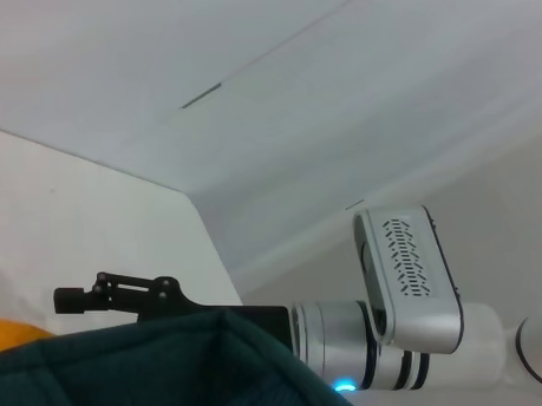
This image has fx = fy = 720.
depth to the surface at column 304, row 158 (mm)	922
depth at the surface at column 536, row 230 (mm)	1476
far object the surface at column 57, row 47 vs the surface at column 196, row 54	surface at column 196, row 54
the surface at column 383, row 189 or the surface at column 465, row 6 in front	surface at column 465, row 6
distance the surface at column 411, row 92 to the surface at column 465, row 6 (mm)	168
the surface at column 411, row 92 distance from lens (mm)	865
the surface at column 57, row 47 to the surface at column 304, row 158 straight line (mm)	477
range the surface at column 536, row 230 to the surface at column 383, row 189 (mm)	412
